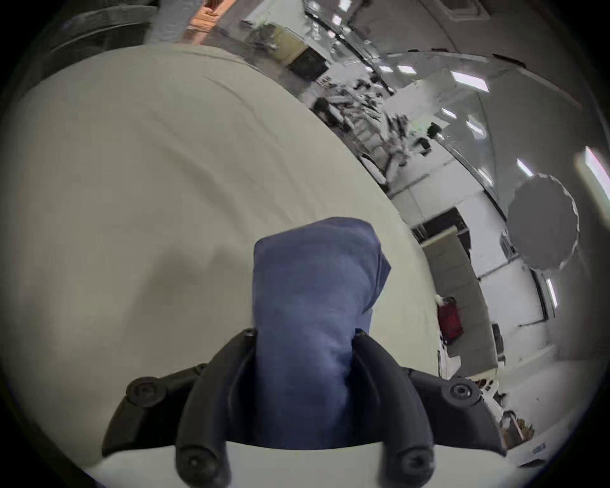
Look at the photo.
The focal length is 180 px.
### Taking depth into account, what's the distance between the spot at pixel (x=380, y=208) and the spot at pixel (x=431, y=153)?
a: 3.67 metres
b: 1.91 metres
a

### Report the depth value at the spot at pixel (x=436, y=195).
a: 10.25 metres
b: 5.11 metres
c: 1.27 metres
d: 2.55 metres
d

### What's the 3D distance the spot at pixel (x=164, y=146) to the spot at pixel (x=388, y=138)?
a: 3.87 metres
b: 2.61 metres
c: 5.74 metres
a

